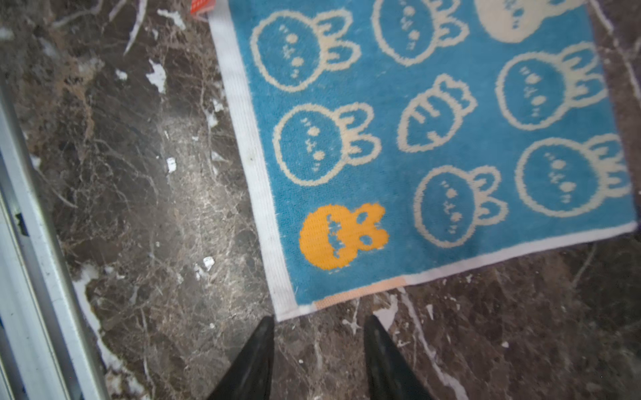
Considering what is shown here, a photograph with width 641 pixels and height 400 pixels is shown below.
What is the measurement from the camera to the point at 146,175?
14.5 centimetres

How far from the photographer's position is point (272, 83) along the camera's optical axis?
0.483ft

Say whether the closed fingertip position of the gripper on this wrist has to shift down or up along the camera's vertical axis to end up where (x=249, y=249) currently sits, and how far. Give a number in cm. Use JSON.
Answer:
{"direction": "up", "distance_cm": 2.0}

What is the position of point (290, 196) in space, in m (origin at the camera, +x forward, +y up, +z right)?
(0.147, 0.002, -0.018)

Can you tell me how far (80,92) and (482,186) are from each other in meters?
0.271

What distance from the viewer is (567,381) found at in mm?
162

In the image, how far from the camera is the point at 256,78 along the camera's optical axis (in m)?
0.148

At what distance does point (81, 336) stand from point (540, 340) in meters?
0.311

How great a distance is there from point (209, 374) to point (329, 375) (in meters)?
0.078

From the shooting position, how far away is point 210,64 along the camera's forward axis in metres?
0.149

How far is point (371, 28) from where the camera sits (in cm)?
15.0

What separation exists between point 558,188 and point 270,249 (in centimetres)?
20.5

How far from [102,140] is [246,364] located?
0.162 meters

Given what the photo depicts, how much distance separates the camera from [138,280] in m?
0.144

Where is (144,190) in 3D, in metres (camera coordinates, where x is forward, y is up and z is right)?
(0.145, 0.006, -0.113)

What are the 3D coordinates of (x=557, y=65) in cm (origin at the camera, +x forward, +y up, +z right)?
(15.9, 9.0, 16.9)

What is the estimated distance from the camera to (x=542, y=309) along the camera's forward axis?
16.2cm

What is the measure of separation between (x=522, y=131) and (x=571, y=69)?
55 millimetres

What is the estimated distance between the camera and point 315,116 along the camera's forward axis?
148mm

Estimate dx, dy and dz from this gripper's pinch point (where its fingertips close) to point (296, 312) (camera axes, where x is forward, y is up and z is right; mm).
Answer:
(55, -20, -14)

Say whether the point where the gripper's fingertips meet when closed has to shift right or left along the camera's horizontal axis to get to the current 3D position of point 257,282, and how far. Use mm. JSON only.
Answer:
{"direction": "left", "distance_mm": 39}

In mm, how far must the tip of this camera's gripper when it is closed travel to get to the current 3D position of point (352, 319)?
68
